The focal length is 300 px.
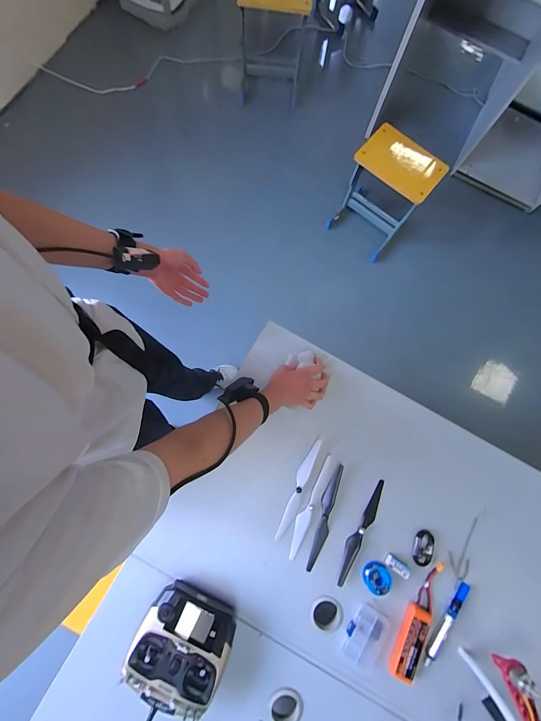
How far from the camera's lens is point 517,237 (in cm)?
163.4

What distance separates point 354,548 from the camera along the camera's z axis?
669 millimetres

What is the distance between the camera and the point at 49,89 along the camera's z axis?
161.0 centimetres

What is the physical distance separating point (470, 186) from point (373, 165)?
822 millimetres

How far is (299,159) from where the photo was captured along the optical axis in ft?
6.553

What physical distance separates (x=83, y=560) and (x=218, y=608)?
516mm

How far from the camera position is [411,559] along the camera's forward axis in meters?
0.664

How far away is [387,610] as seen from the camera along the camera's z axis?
65.0 cm

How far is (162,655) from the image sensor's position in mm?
557

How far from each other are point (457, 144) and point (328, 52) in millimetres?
1097

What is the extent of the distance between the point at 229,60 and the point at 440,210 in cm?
153.7

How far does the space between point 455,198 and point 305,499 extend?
1.842 meters

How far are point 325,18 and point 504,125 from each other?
1.287 m

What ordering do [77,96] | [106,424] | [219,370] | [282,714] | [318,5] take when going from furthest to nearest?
[318,5]
[77,96]
[219,370]
[282,714]
[106,424]

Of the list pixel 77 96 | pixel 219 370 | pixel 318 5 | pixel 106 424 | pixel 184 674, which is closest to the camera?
pixel 106 424

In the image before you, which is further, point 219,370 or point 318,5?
point 318,5

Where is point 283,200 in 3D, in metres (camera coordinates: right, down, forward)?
(0.087, -1.081, 2.044)

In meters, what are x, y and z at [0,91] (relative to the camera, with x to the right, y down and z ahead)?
(-1.348, -1.346, 1.516)

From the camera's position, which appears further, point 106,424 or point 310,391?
point 310,391

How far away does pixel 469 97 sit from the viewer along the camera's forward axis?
1.761m

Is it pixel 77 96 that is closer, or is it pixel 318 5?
pixel 77 96

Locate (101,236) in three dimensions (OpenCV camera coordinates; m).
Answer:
(-0.265, -0.195, 0.476)

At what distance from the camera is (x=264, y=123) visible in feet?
6.434
